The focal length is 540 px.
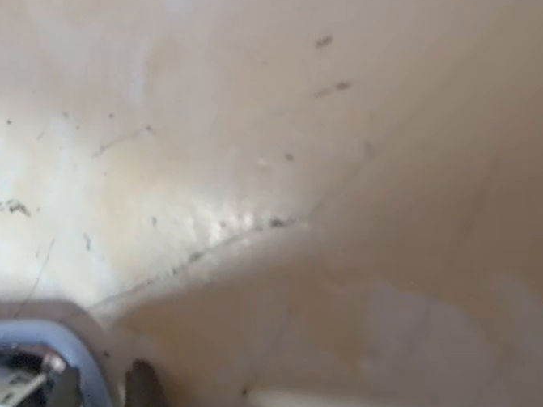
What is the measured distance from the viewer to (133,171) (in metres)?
0.09

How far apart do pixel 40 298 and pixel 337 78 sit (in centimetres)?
7.5

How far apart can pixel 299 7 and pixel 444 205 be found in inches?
1.01

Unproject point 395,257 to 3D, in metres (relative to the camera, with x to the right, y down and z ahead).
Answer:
(0.013, 0.005, 0.074)

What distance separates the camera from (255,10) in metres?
0.07

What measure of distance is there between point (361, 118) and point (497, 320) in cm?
2.4

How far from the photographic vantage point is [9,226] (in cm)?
10.4

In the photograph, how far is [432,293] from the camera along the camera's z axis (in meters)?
0.07

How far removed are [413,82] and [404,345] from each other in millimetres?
31

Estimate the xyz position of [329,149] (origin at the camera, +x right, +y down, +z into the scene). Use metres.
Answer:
(0.006, -0.006, 0.072)

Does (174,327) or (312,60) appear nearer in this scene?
(312,60)

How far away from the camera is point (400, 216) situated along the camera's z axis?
0.07 meters

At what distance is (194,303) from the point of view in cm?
9.1

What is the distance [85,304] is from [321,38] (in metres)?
0.07

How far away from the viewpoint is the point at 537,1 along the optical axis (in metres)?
0.06

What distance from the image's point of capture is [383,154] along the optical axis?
6.9 cm

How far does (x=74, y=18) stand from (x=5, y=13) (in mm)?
16

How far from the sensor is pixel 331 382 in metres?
0.09

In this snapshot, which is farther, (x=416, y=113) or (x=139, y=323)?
(x=139, y=323)

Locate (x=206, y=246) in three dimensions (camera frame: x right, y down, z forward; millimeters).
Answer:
(-10, 6, 85)

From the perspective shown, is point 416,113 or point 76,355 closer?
point 416,113
